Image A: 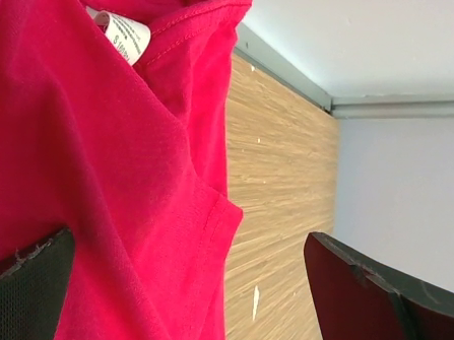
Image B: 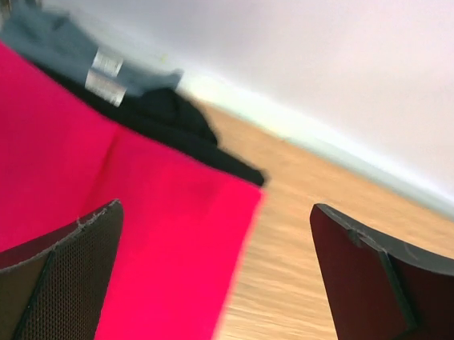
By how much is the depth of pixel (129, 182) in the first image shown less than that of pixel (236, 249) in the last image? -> 102 millimetres.
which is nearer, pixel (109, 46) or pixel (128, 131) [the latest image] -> Pixel (128, 131).
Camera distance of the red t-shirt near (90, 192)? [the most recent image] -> 231 millimetres.
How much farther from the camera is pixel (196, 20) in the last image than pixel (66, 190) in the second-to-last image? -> 173 millimetres.
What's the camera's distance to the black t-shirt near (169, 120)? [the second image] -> 284 millimetres.
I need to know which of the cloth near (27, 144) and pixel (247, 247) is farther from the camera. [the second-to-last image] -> Pixel (247, 247).
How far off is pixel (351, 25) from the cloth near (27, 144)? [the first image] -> 262 millimetres.
